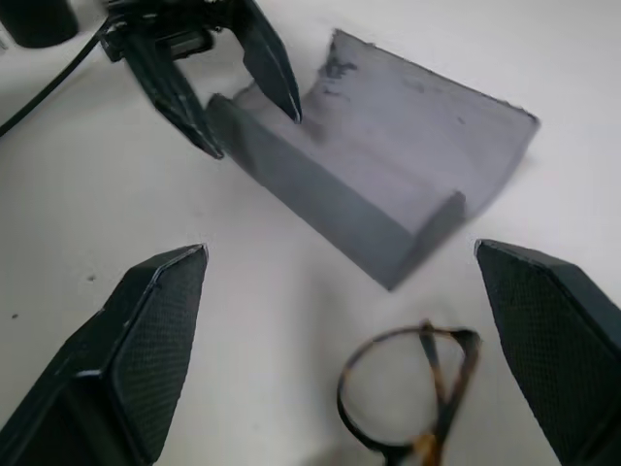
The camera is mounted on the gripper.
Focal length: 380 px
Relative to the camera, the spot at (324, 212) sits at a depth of 0.19 m.
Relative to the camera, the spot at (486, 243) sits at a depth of 0.10 m.
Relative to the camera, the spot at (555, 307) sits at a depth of 0.07 m.
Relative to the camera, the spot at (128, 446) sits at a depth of 0.06 m.
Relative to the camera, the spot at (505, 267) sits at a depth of 0.09 m.
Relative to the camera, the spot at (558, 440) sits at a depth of 0.07 m.
